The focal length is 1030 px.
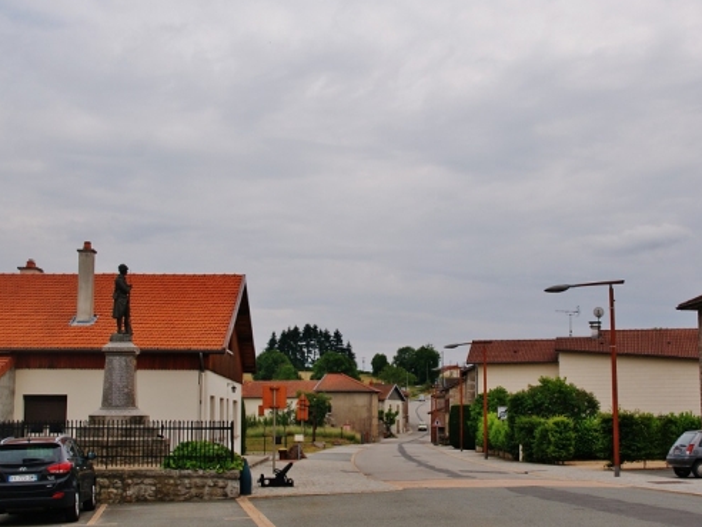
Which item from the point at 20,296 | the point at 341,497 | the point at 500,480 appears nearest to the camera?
the point at 341,497

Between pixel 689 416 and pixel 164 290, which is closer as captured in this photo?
pixel 164 290

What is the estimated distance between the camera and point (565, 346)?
6896 cm

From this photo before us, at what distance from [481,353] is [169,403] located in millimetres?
47988

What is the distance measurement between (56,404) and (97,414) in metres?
7.37

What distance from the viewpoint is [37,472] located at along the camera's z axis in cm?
1800

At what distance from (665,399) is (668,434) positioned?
21385mm

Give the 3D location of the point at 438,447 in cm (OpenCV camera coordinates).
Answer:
(672, 1410, 7875)

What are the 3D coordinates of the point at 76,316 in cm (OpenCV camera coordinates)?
(-912, 175, 3439)

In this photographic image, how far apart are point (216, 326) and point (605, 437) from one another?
59.6 feet

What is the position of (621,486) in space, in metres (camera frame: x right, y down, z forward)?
(6.89, 5.68, 26.12)

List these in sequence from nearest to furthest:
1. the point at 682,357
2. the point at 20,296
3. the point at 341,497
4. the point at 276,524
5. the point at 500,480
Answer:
the point at 276,524 → the point at 341,497 → the point at 500,480 → the point at 20,296 → the point at 682,357

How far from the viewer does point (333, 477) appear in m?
31.6

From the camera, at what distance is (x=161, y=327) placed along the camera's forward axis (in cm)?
3368

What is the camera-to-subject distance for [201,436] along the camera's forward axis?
77.9 feet

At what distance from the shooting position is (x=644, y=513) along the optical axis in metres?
17.7

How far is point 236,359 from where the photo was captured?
4102cm

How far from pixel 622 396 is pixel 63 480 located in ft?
164

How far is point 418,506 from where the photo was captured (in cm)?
1985

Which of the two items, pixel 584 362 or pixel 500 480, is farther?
pixel 584 362

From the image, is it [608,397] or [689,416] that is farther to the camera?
[608,397]

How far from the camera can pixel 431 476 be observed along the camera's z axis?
33.0 metres

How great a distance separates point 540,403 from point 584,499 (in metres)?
31.0
